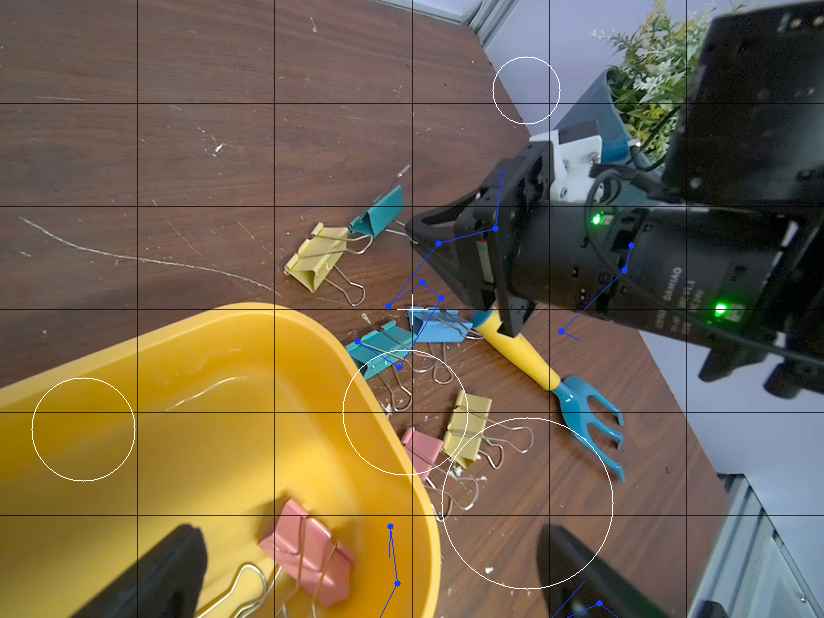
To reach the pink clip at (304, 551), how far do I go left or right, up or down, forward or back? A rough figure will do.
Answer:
left 3 centimeters; down 9 centimeters; forward 5 centimeters
